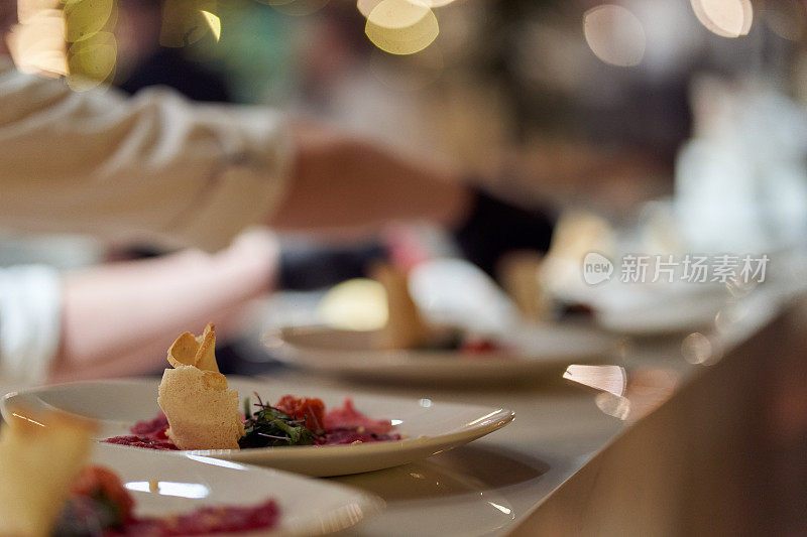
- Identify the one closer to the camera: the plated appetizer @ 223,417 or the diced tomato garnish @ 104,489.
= diced tomato garnish
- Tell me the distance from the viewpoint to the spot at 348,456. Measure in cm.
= 65.6
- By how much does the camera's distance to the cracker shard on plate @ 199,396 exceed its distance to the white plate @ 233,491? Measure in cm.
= 10.2
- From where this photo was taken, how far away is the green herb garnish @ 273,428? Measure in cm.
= 69.8
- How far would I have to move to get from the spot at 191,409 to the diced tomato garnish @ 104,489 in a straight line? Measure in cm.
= 13.2
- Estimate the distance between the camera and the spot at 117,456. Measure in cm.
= 62.0
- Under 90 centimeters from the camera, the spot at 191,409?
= yes
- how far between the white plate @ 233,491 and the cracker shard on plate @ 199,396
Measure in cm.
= 11.3
